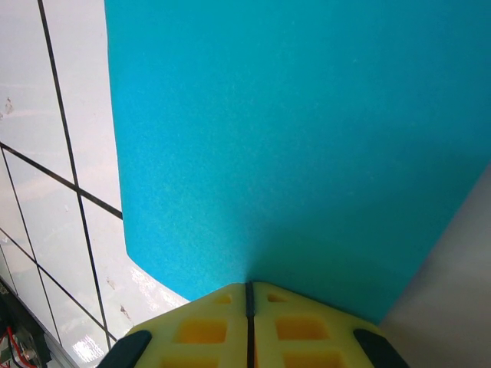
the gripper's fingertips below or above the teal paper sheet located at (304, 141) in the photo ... below
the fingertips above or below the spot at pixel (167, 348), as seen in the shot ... above
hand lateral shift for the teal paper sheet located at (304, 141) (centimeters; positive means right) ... 1.0
